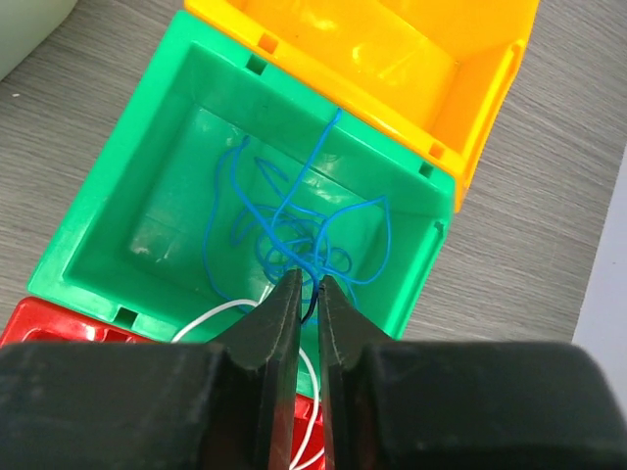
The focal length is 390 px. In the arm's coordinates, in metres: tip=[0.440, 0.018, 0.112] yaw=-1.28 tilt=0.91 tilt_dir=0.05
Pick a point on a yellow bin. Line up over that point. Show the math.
Yellow bin: at (425, 69)
Spot straight below the gripper: (266, 263)
Gap right in the picture ~ 0.109 m
Gap up in the picture ~ 0.133 m
Picture right, in the arm's axes = (cos(yaw), sin(yaw)) = (cos(-1.28), sin(-1.28)) = (0.287, -0.958)
Picture up, in the arm's axes = (-sin(yaw), cos(yaw)) = (0.958, 0.287)
Move = gap right * picture right + gap up * picture up = 0.109 * (0.287, -0.958) + 0.133 * (0.958, 0.287) = (0.159, -0.066) m
Target = tip + move = (0.440, 0.018) + (0.159, -0.066) = (0.599, -0.048) m
Length of the move = sqrt(0.159**2 + (-0.066)**2) = 0.172 m
Already lined up (within 0.02 m)? 0.172 >= 0.02, so no
